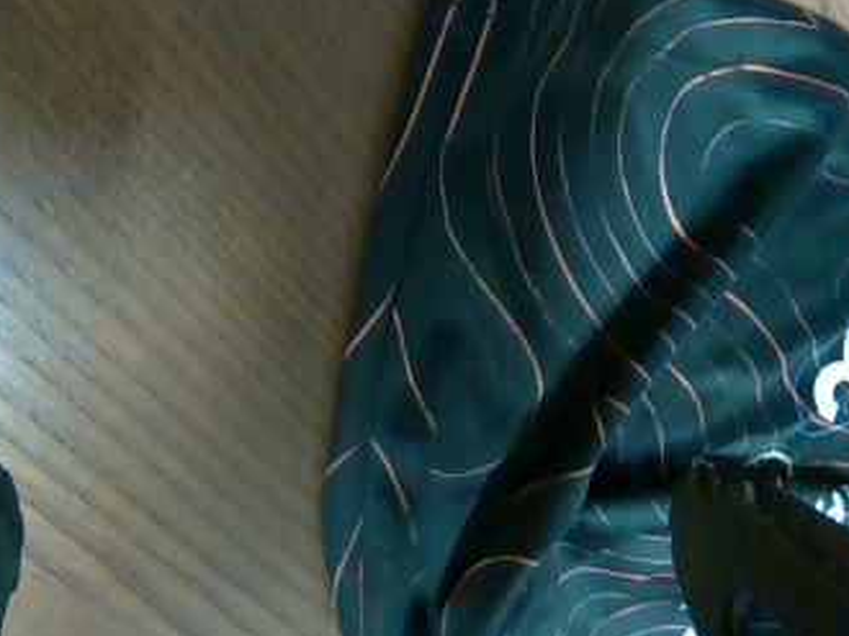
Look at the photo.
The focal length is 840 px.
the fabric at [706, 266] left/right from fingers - Right by 10cm
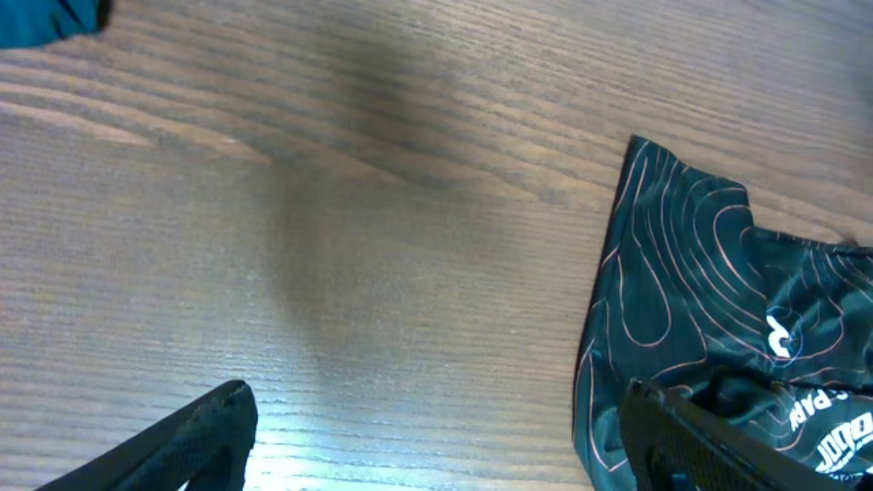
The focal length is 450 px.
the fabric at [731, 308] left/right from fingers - Right by 20cm
